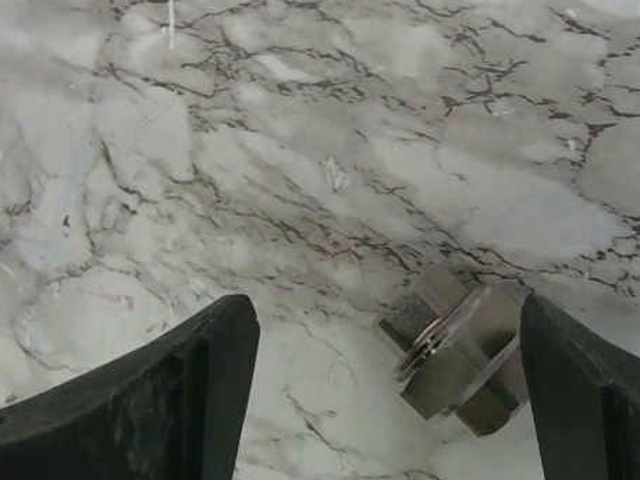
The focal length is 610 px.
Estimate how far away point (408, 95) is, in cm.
18.0
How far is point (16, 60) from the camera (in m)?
0.224
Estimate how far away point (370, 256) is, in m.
0.192
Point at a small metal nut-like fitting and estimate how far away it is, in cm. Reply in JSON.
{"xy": [445, 329], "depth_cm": 16.3}
